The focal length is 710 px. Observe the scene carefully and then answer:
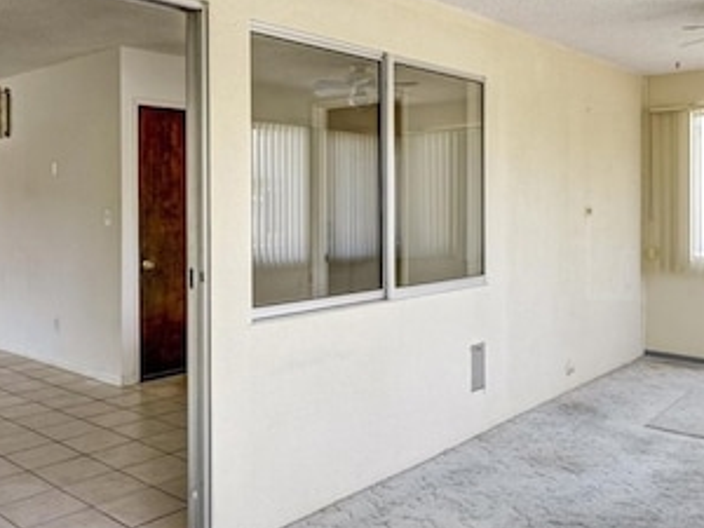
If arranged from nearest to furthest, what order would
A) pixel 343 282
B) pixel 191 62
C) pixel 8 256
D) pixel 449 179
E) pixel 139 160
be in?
pixel 191 62 < pixel 343 282 < pixel 449 179 < pixel 139 160 < pixel 8 256

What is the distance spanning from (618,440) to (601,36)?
2653 millimetres

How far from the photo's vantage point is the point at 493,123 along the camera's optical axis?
4411 millimetres

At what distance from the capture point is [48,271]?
5983 millimetres

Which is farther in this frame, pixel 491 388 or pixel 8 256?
pixel 8 256

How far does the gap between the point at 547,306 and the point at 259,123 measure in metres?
2.87

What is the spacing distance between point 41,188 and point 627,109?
203 inches

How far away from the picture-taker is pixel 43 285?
238 inches

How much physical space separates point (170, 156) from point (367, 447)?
315 centimetres

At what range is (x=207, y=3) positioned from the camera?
2.75m

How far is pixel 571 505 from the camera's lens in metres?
3.46

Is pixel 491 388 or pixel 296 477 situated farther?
pixel 491 388

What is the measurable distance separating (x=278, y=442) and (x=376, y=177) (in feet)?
4.73

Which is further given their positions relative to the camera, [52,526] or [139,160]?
[139,160]

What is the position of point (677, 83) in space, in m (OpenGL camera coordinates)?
(2.88, 1.62, -6.27)

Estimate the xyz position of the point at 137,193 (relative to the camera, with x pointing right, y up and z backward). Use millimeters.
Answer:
(-1659, 555, -5380)

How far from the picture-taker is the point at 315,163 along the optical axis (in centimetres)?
345

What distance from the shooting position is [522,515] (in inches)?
132

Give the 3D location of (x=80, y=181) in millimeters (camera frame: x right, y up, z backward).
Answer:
(-2182, 672, -5588)

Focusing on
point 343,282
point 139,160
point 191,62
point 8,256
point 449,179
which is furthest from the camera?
point 8,256

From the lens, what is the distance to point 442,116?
4127 mm

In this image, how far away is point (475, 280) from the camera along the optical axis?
14.3 feet

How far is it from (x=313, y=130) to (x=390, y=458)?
1.73m
